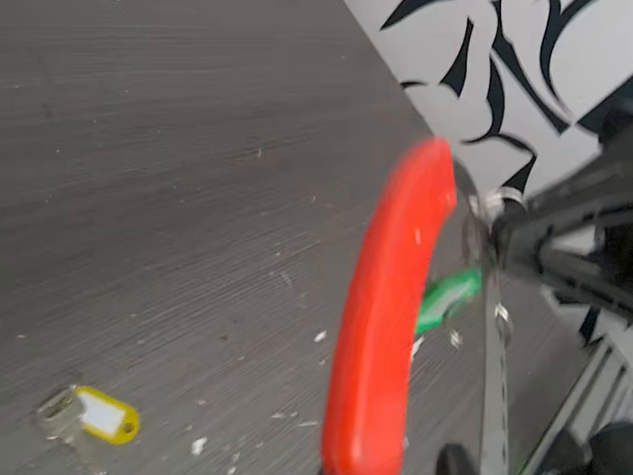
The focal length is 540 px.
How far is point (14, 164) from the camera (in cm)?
39.8
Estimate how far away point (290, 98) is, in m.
0.651
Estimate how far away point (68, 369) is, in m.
0.346
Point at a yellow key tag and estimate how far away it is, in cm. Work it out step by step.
Position in the image: (110, 418)
Endpoints: (83, 407), (137, 433)
Span in the image = √((137 - 83)² + (433 - 407)²) = 60 px
Real span ≈ 3.7 cm
Distance = focal length · real span / span in the image = 540 · 3.7 / 60 = 33.3 cm
